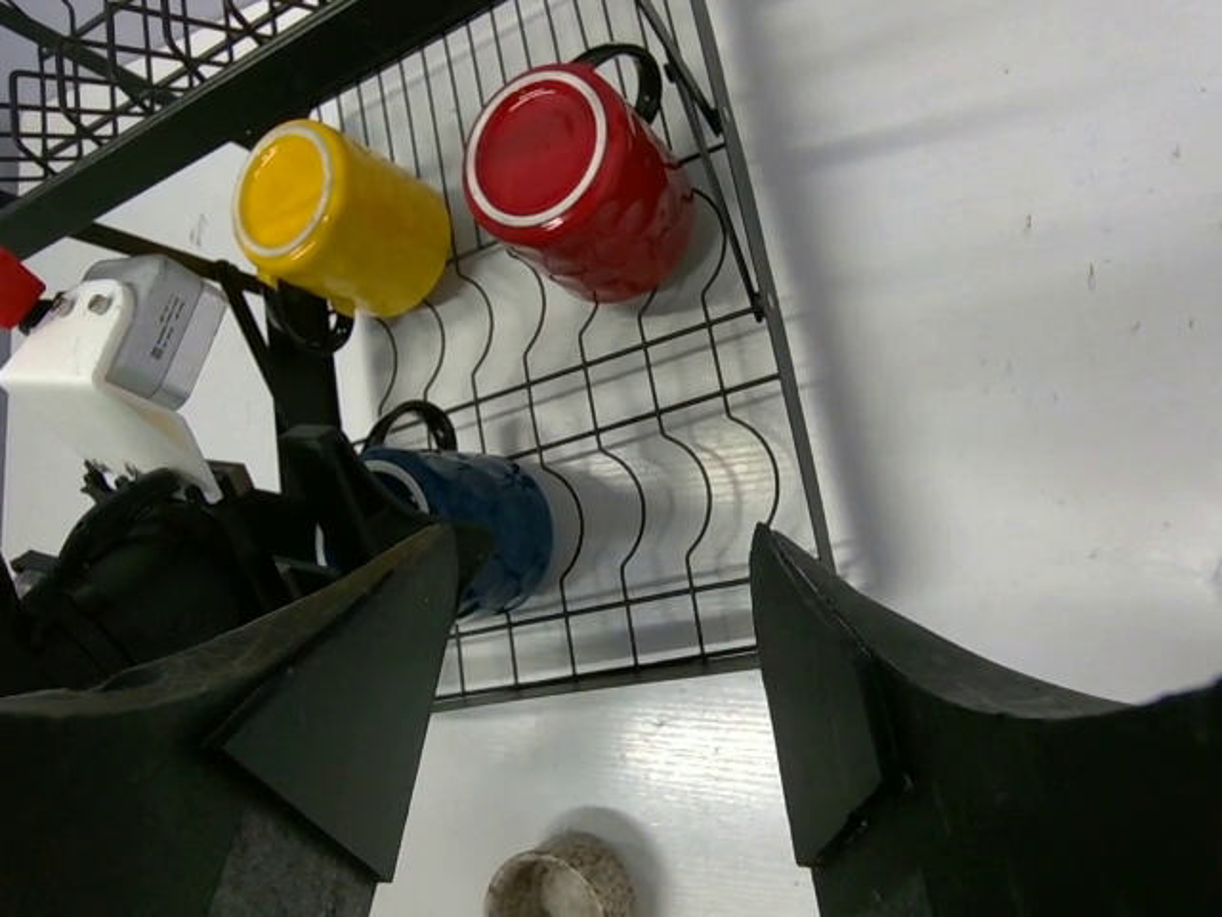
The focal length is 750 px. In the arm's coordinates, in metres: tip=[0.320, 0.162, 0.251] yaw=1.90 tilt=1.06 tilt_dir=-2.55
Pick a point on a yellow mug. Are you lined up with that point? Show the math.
Yellow mug: pixel (344, 213)
Where the gripper would land if lowered vertically: (828, 547)
Offset right in the image: about -0.214 m
Offset up in the image: about 0.167 m
Image right, in the arm's axes = (cos(yaw), sin(yaw)) = (cos(1.90), sin(1.90)) = (-0.323, 0.946)
Image up, in the arm's axes = (-sin(yaw), cos(yaw)) = (-0.946, -0.323)
Move = offset right * image right + offset up * image up = -0.214 * (-0.323, 0.946) + 0.167 * (-0.946, -0.323) = (-0.089, -0.256) m
Goal = tip + move = (0.320, 0.162) + (-0.089, -0.256) = (0.231, -0.094) m
Length of the move = sqrt((-0.089)^2 + (-0.256)^2) = 0.271 m
Lined up (within 0.02 m)? 0.271 >= 0.02, so no
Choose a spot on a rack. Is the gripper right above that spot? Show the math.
Rack: pixel (764, 402)
Where the gripper would land if lowered vertically: (828, 547)
Offset right in the image: about -0.028 m
Offset up in the image: about 0.073 m
Image right, in the arm's axes = (cos(yaw), sin(yaw)) = (cos(1.90), sin(1.90)) = (-0.323, 0.946)
Image up, in the arm's axes = (-sin(yaw), cos(yaw)) = (-0.946, -0.323)
Move = offset right * image right + offset up * image up = -0.028 * (-0.323, 0.946) + 0.073 * (-0.946, -0.323) = (-0.060, -0.050) m
Goal = tip + move = (0.320, 0.162) + (-0.060, -0.050) = (0.260, 0.112) m
Length of the move = sqrt((-0.060)^2 + (-0.050)^2) = 0.078 m
Lined up (within 0.02 m)? 0.078 >= 0.02, so no
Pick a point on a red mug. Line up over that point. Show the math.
Red mug: pixel (571, 174)
Where the gripper would land if lowered vertically: (828, 547)
Offset right in the image: about -0.080 m
Offset up in the image: about 0.155 m
Image right, in the arm's axes = (cos(yaw), sin(yaw)) = (cos(1.90), sin(1.90)) = (-0.323, 0.946)
Image up, in the arm's axes = (-sin(yaw), cos(yaw)) = (-0.946, -0.323)
Move = offset right * image right + offset up * image up = -0.080 * (-0.323, 0.946) + 0.155 * (-0.946, -0.323) = (-0.121, -0.126) m
Goal = tip + move = (0.320, 0.162) + (-0.121, -0.126) = (0.199, 0.036) m
Length of the move = sqrt((-0.121)^2 + (-0.126)^2) = 0.175 m
Lined up to begin with (within 0.02 m)? 0.175 >= 0.02, so no
